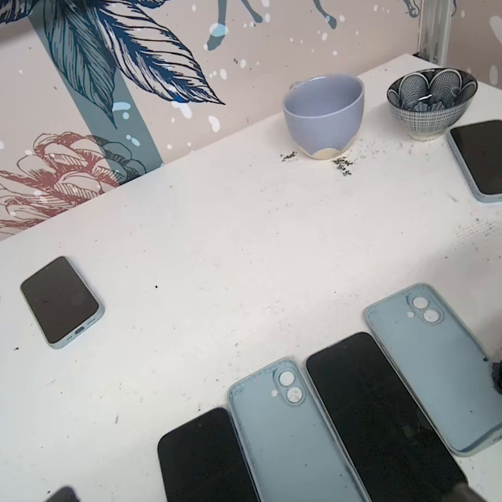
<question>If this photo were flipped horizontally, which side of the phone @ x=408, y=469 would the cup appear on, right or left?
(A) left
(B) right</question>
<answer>(B)</answer>
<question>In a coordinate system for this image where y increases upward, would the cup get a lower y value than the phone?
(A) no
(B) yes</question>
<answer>(A)</answer>
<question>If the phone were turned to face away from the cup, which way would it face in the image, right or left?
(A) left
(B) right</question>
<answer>(B)</answer>
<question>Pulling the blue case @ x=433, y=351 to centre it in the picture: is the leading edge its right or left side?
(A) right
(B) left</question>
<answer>(B)</answer>
